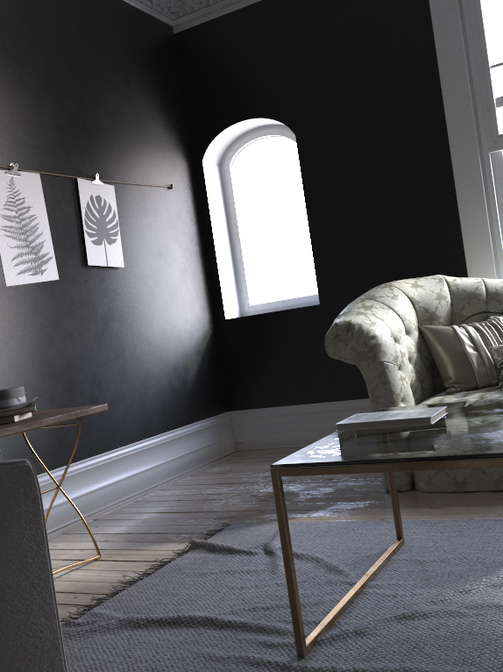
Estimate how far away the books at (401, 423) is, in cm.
255.9
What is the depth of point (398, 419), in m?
2.49
